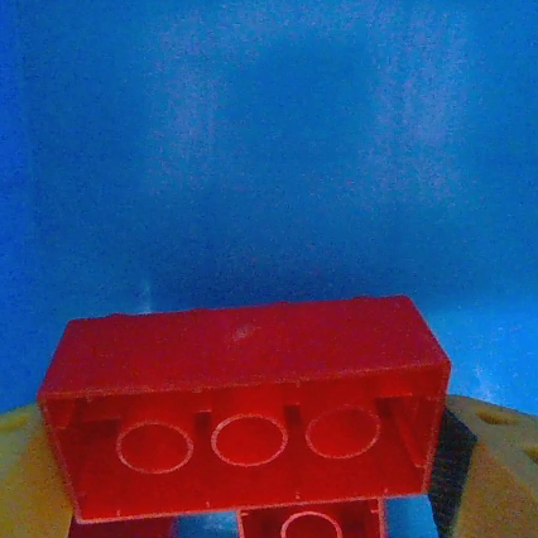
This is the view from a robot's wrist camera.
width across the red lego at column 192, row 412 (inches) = 1.4
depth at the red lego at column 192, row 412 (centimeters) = 8.3
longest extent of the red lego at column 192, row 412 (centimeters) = 6.4
